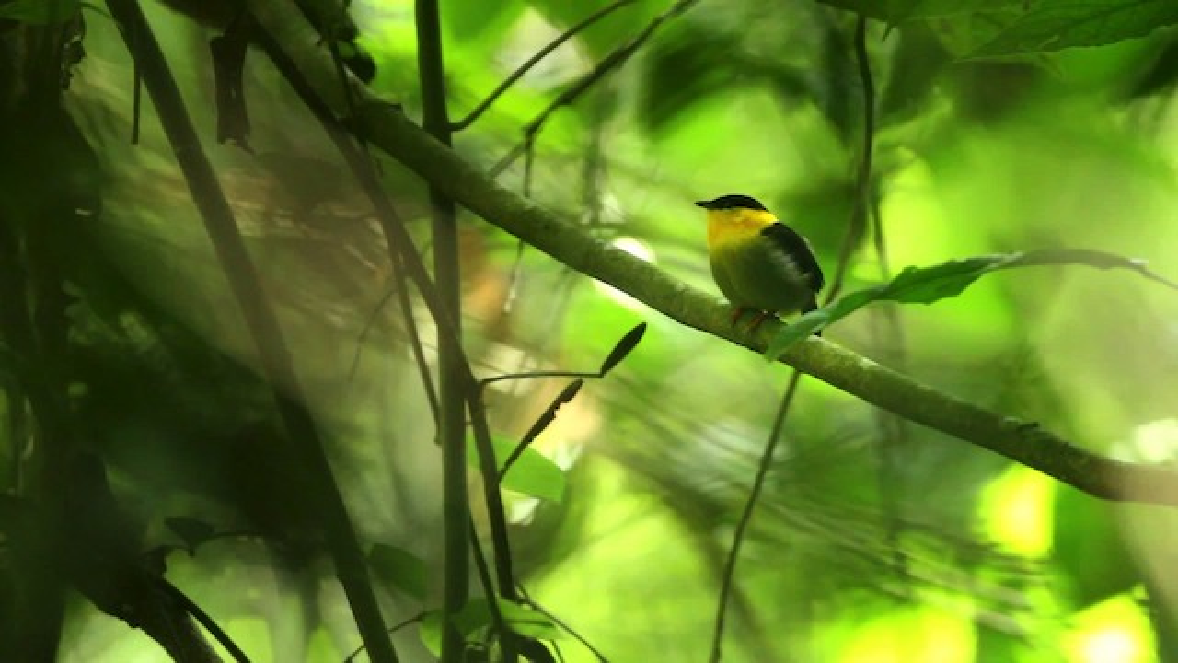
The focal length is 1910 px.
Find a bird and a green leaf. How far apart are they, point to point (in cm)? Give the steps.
Bird: pixel (759, 258), depth ≈ 110.8 cm
Green leaf: pixel (483, 621), depth ≈ 104.5 cm
Difference in the image plane ≈ 25.4 cm
Depth difference = 110.8 - 104.5 = 6.3 cm
Total distance = √(difference in the image plane² + depth difference²) = √(25.4² + 6.3²) = 26.2 cm
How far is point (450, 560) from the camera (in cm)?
111.3
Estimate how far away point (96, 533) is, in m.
1.034
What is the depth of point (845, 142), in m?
1.344
